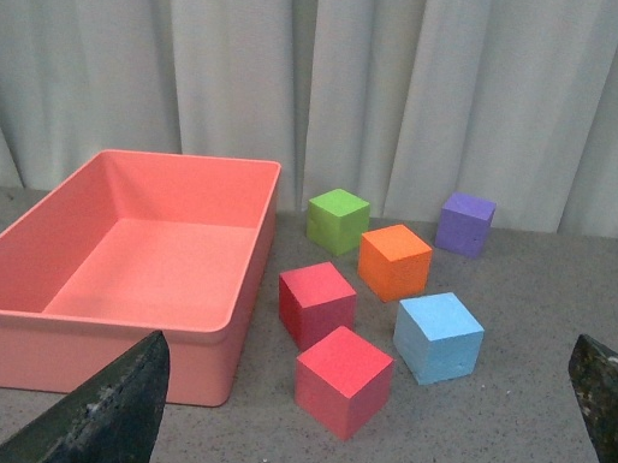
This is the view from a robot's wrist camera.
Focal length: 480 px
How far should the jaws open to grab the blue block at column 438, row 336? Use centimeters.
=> 8.7 cm
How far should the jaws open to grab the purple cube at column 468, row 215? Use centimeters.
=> 6.5 cm
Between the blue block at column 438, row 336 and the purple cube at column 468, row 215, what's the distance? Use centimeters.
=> 24.7 cm
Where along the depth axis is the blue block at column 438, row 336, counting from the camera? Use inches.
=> 16.9 in
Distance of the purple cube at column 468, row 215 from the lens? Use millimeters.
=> 624 mm
